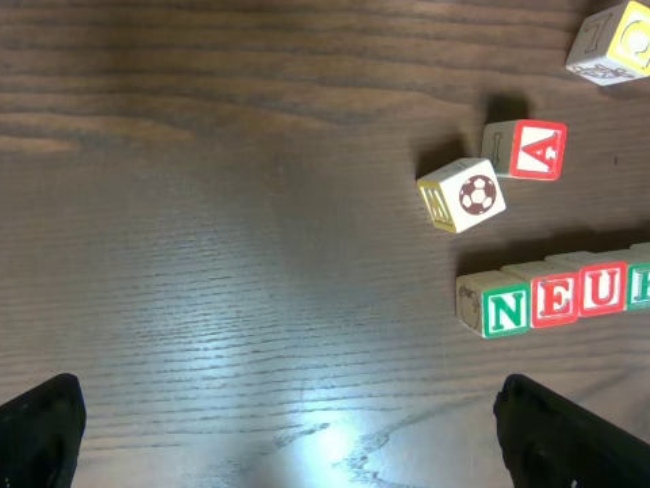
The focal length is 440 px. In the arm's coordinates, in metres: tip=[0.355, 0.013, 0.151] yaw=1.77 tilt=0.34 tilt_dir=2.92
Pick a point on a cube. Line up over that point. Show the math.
Cube: at (622, 39)
Going straight down, the gripper lands at: (244, 263)
Offset right in the picture ≈ 0.195 m
Offset up in the picture ≈ 0.122 m
Picture right, in the arm's axes = (cos(yaw), sin(yaw)) = (cos(1.77), sin(1.77)) = (-0.198, 0.980)
Picture up, in the arm's axes = (-sin(yaw), cos(yaw)) = (-0.980, -0.198)
Move = offset right × picture right + offset up × picture up = 0.195 × (-0.198, 0.980) + 0.122 × (-0.980, -0.198) = (-0.158, 0.167) m
New position = tip + move = (0.355, 0.013) + (-0.158, 0.167) = (0.197, 0.180) m
Distance to move = √((-0.158)² + 0.167²) = 0.230 m
Lined up to begin with (within 0.02 m)? 0.230 ≥ 0.02, so no
